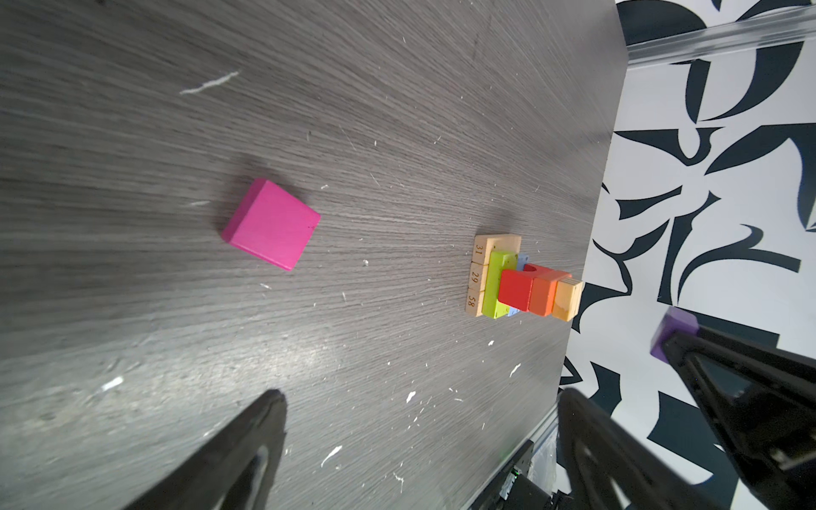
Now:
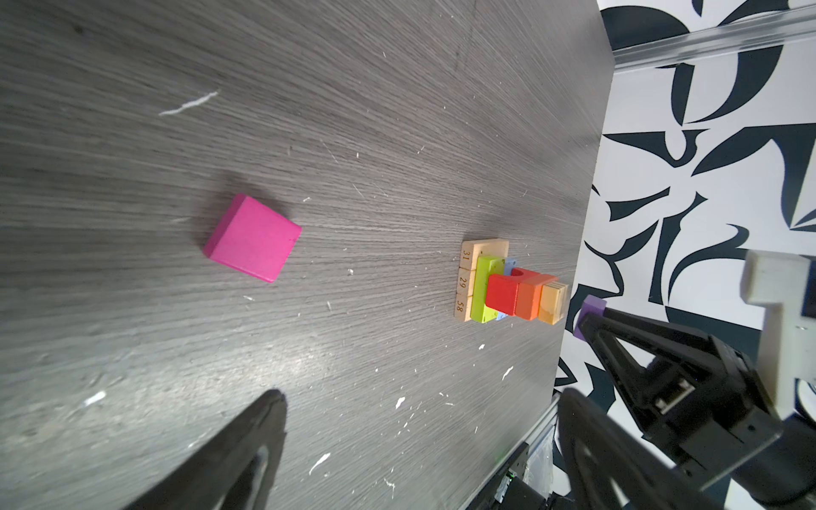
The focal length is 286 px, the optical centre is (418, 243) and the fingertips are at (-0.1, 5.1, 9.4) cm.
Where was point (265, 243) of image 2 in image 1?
[284, 230]
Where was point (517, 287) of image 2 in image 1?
[531, 282]
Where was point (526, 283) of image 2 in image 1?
[541, 279]
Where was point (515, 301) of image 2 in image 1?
[529, 297]
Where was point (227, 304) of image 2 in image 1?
[244, 291]
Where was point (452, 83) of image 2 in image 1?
[470, 72]
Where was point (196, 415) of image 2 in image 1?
[212, 404]
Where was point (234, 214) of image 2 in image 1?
[254, 199]
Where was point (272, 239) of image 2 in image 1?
[290, 227]
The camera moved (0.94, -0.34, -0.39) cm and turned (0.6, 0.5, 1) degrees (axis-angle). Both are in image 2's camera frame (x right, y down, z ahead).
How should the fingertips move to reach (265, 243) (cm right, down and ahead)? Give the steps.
Match in image 1: (284, 230)
Lens distortion: small
Without the rotation = (284, 230) rotated by (-0.6, -0.5, -1) degrees = (281, 235)
Disparity in x = 281 − 265 = 16 px
Pixels from centre = 281 − 418 = -137 px
Depth = (focal length × move right − pixels from centre × move ahead) / disparity = (286 × 0.94 − (-137) × (-0.39)) / 16 = (268.84 − 53.43) / 16 = 215.41 / 16 = 13.5 cm
Right of the camera = (x − centre x) × depth / focal length = (265 − 418) × 13.5 / 286 = -7.2 cm
Down from the camera = (y − centre y) × depth / focal length = (243 − 243) × 13.5 / 286 = 0.0 cm
Offset = (right, down, depth) − fingertips = (-7.2, 0.0, 13.5) − (-0.1, 5.1, 9.4) = (-7.1, -5.1, 4.1) cm
Between the fingers? no
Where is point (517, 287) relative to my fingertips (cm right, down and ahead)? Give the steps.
Match in image 1: (531, 282)
Lens distortion: small
Without the rotation = (531, 282) rotated by (-0.6, -0.5, -1) degrees = (529, 283)
Disparity in x = 529 − 517 = 12 px
Pixels from centre = 529 − 418 = 111 px
Depth = (focal length × move right − pixels from centre × move ahead) / disparity = (286 × 0.94 − 111 × (-0.39)) / 12 = (268.84 − (-43.29)) / 12 = 312.13 / 12 = 26.0 cm
Right of the camera ≈ 9.0 cm
Down from the camera ≈ 3.7 cm
Offset = (right, down, depth) − fingertips = (9.0, 3.7, 26.0) − (-0.1, 5.1, 9.4) = (9.1, -1.4, 16.6) cm
Between the fingers? no
